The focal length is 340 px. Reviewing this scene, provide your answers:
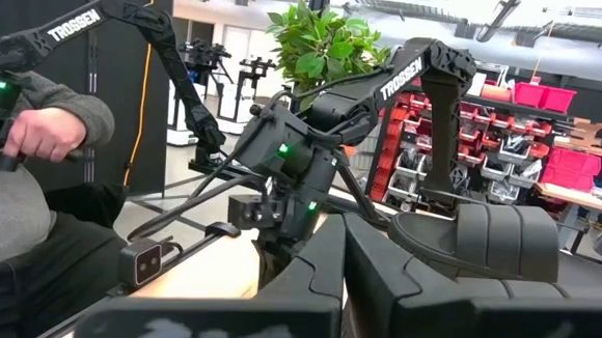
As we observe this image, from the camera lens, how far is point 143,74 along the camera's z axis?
2001 millimetres

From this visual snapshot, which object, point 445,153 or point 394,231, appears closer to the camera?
point 394,231

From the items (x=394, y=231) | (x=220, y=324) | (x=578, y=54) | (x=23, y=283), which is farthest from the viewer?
(x=578, y=54)

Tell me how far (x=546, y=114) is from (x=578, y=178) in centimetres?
45.7

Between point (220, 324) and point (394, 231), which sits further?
point (394, 231)

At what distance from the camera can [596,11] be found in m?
3.152

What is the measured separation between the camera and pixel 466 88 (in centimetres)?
56.3

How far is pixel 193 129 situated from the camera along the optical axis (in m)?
0.840

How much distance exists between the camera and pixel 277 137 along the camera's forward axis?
1.138 ft

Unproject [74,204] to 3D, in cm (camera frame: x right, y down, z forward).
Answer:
(-61.4, 9.7, 91.4)

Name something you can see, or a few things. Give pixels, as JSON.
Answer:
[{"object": "seated person", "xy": [37, 147]}]

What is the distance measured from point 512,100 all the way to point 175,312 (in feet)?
6.839

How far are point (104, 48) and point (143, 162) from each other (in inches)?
29.12

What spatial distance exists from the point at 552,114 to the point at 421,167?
0.696 meters

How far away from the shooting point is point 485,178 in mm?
1836

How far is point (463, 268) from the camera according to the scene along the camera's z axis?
265mm

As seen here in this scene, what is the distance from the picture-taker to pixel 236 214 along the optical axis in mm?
368

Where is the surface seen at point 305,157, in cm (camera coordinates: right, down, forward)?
(0.5, -1.3, 37.0)
